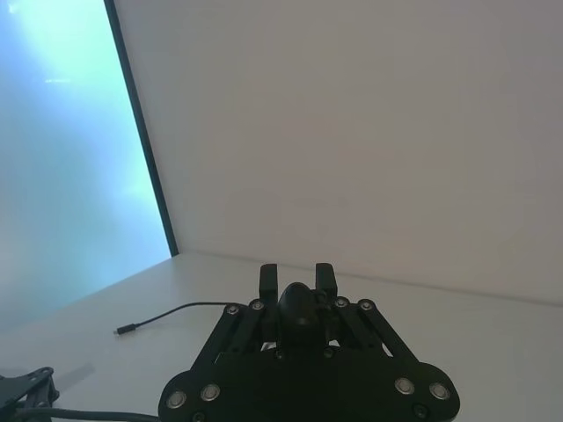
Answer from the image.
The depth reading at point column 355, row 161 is 63.1cm.
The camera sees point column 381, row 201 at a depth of 63.3cm.
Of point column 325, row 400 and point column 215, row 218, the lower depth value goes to point column 325, row 400.
